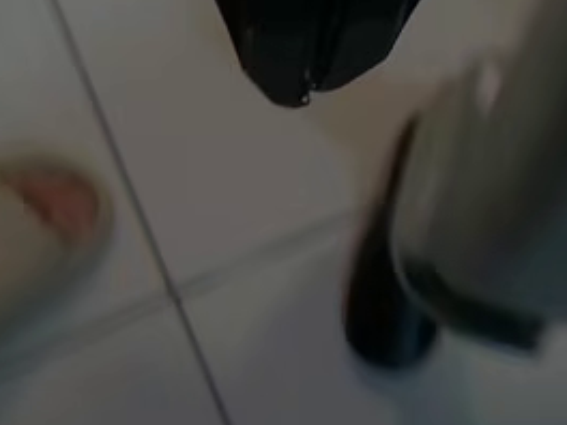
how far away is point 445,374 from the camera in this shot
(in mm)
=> 576
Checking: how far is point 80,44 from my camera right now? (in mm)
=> 616
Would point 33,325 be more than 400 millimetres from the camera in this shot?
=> yes
